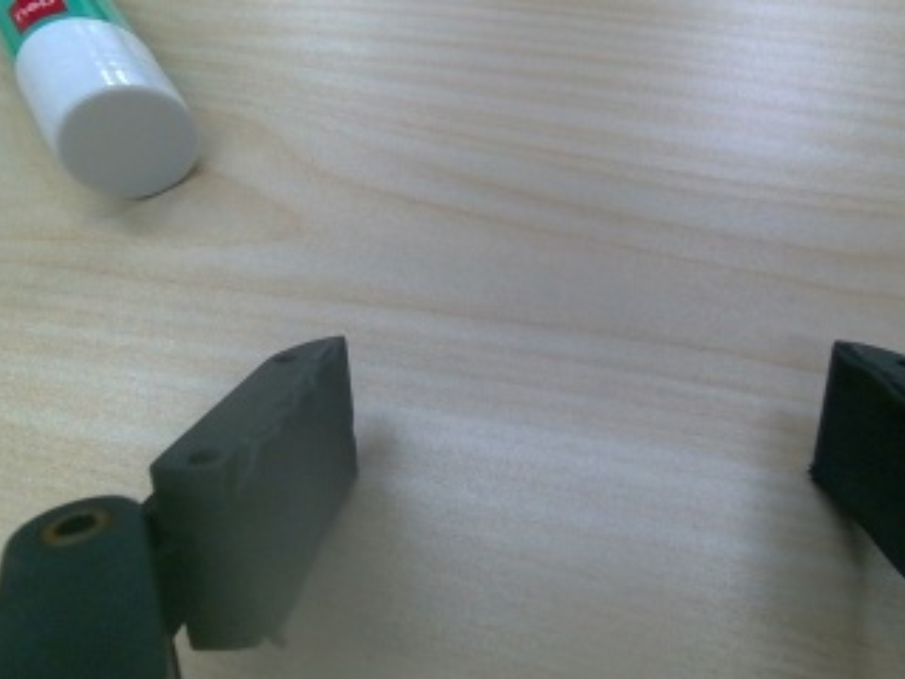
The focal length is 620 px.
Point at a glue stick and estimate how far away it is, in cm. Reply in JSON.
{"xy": [100, 94], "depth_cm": 11.2}
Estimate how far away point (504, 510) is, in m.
0.101
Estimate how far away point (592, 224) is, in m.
0.130
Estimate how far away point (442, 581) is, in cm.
9.6
